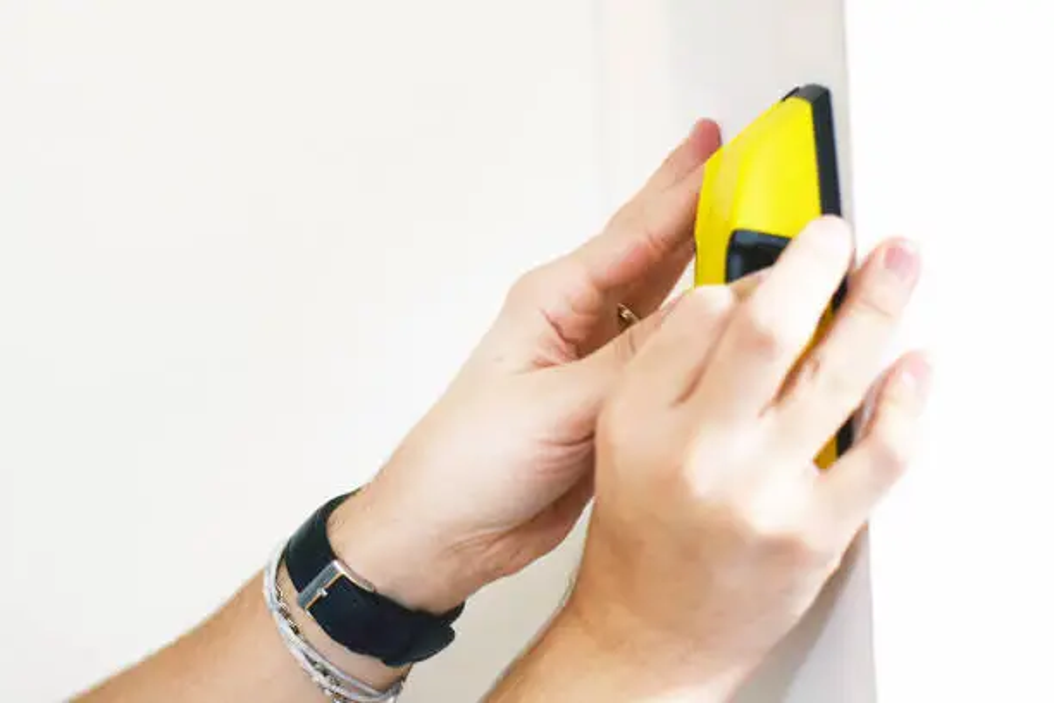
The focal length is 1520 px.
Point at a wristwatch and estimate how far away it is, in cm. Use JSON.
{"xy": [359, 602], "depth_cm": 57.6}
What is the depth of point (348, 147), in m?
0.761
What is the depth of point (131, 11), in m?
0.752
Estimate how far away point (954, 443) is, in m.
0.448
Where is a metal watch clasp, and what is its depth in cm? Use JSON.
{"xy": [328, 583], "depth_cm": 58.2}
